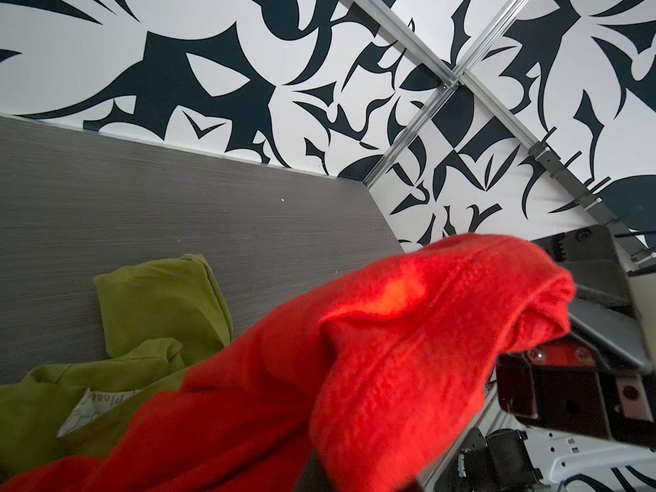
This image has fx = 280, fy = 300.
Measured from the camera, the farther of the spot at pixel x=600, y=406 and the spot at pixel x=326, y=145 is the spot at pixel x=326, y=145.
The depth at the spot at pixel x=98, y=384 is 30.7 cm.
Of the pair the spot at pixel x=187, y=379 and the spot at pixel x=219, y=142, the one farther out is the spot at pixel x=219, y=142.
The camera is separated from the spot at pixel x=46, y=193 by 41.2 cm.
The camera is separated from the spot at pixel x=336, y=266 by 65.7 cm.
